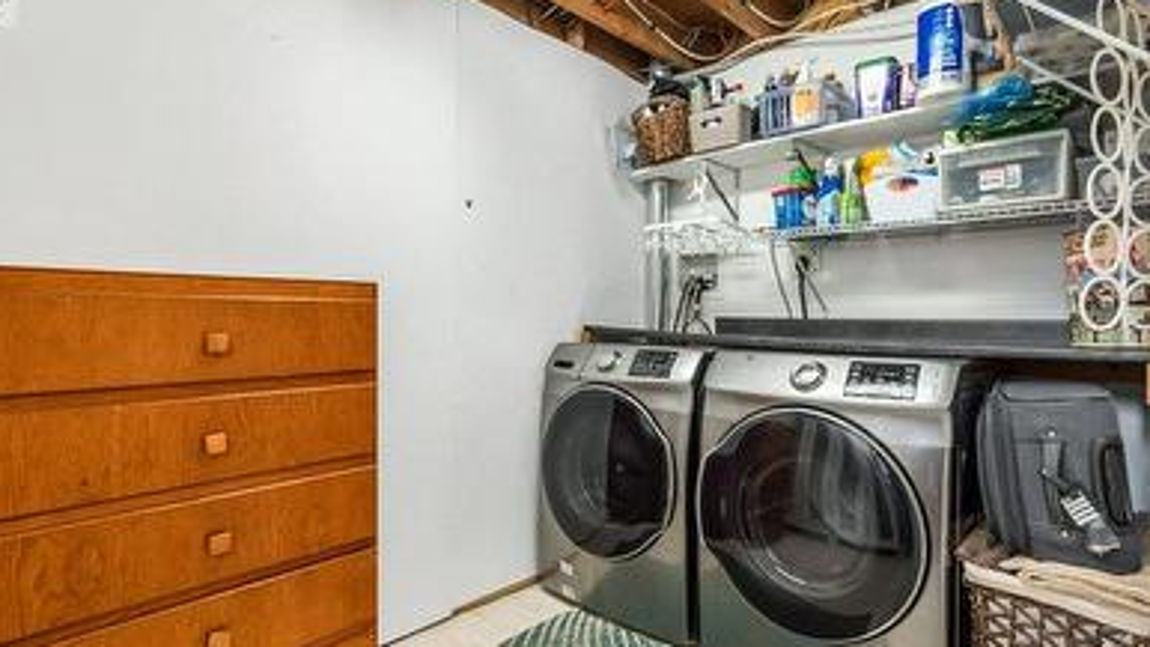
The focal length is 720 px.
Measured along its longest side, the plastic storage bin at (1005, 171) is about 0.35 metres.
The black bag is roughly 0.30 metres across.
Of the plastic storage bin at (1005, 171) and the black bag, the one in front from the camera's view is the black bag.
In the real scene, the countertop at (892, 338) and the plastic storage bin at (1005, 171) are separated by 0.58 metres, point to point.
